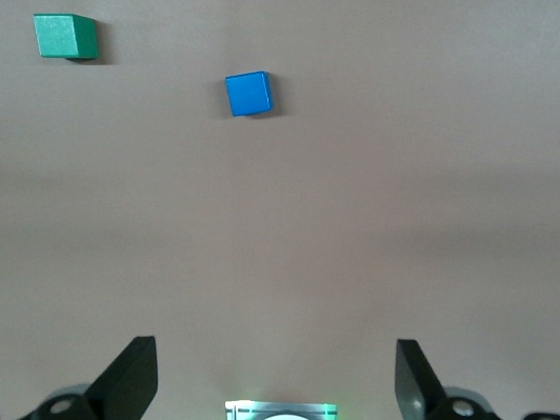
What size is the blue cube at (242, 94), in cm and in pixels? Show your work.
Physical size ≈ 5.4 cm
Edge pixels: (228, 98), (269, 89)
Apparent size = √((269 - 228)² + (98 - 89)²) = 42 px
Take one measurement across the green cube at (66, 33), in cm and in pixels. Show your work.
Physical size ≈ 5.0 cm
Edge pixels: (66, 14), (66, 57)
Apparent size = 57 - 14 = 43 px
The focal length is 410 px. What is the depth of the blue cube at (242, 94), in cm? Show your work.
Distance = focal length × physical size / apparent size = 410 × 5.4 / 42 = 52.7 cm
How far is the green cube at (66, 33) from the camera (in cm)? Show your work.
Distance = focal length × physical size / apparent size = 410 × 5.0 / 43 = 47.7 cm
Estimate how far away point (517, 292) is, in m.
0.646
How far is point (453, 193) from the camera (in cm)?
59.9
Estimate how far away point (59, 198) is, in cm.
60.5
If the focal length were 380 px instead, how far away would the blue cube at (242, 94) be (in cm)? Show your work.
Distance = focal length × physical size / apparent size = 380 × 5.4 / 42 = 48.9 cm
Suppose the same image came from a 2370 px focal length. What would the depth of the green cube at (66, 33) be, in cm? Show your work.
Distance = focal length × physical size / apparent size = 2370 × 5.0 / 43 = 275.6 cm
